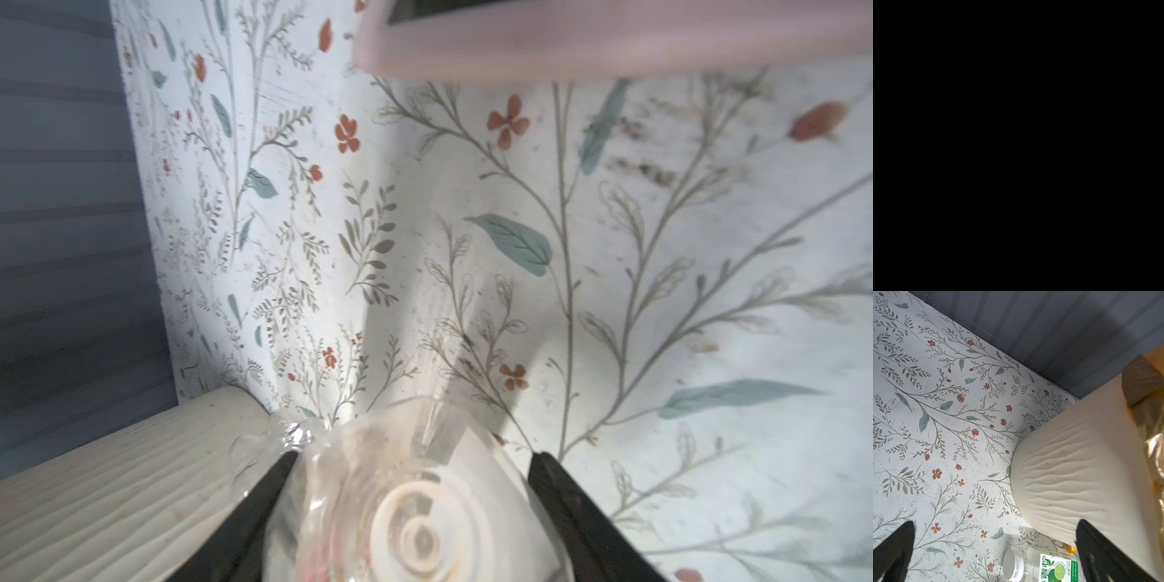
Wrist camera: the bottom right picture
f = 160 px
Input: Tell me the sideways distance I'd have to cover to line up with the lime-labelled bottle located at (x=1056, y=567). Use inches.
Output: 4.4 in to the right
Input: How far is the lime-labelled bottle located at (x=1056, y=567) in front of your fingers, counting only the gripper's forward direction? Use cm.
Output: around 9.9 cm
